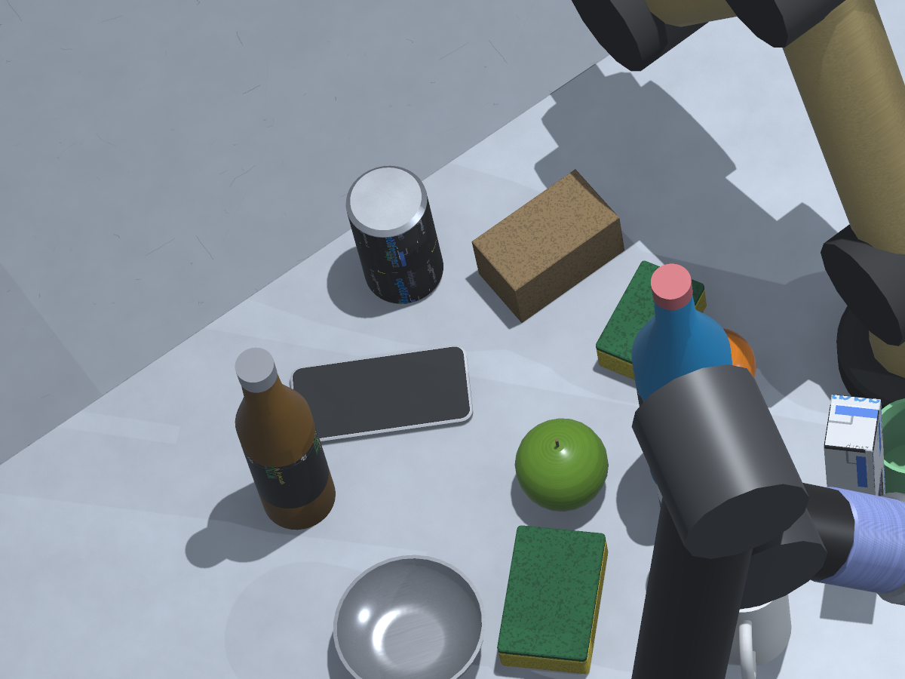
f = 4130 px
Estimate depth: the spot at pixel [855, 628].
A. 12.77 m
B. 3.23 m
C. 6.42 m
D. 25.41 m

B. 3.23 m

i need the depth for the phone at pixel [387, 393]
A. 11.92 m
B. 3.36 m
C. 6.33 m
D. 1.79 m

B. 3.36 m

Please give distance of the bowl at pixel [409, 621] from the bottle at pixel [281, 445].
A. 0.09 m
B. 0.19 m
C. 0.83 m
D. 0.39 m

B. 0.19 m

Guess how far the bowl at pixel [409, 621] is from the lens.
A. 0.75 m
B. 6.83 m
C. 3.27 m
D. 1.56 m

C. 3.27 m

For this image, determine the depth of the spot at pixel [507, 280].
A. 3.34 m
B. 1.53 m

A. 3.34 m

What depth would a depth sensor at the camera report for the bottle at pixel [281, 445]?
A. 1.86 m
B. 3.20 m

B. 3.20 m

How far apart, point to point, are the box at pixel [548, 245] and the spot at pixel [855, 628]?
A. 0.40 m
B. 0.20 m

A. 0.40 m

